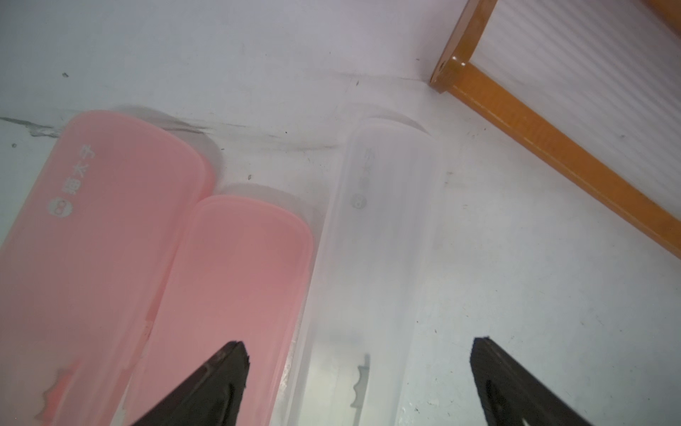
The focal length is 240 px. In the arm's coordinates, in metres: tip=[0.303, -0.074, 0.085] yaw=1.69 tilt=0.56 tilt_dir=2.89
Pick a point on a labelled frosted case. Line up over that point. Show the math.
Labelled frosted case: pixel (377, 235)
Where the gripper would land: (327, 299)
Error right in the image ~ 0.035 m
Error up in the image ~ 0.039 m
Image right, in the arm's axes = (cos(yaw), sin(yaw)) = (cos(1.69), sin(1.69)) = (-0.119, 0.993)
Image up, in the arm's axes = (-sin(yaw), cos(yaw)) = (-0.993, -0.119)
Move = error right * image right + error up * image up = 0.035 * (-0.119, 0.993) + 0.039 * (-0.993, -0.119) = (-0.043, 0.030) m
New position = tip + move = (0.303, -0.074) + (-0.043, 0.030) = (0.260, -0.044) m
Length of the move = sqrt((-0.043)**2 + 0.030**2) = 0.052 m
Lined up before the move (within 0.02 m)? 0.052 >= 0.02, so no
